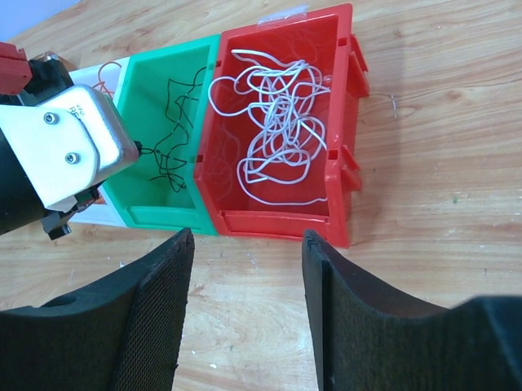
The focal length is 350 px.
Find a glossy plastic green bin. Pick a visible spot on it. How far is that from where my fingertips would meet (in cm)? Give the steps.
Where the fingertips would meet: pixel (248, 239), depth ≈ 14.9 cm
Glossy plastic green bin: pixel (158, 93), depth ≈ 39.9 cm
Ahead = object depth - fingertip depth = 39.9 - 14.9 = 25.0 cm
Right of the fingertips ≈ -11.3 cm
Down from the fingertips ≈ -13.4 cm
Straight-line distance = sqrt(ahead^2 + right^2 + down^2) = sqrt(25.0^2 + (-11.3)^2 + (-13.4)^2) = 30.5 cm
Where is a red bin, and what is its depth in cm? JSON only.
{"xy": [312, 38], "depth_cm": 29.2}
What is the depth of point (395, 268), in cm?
27.3
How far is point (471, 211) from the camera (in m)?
0.258
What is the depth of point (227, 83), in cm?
30.7
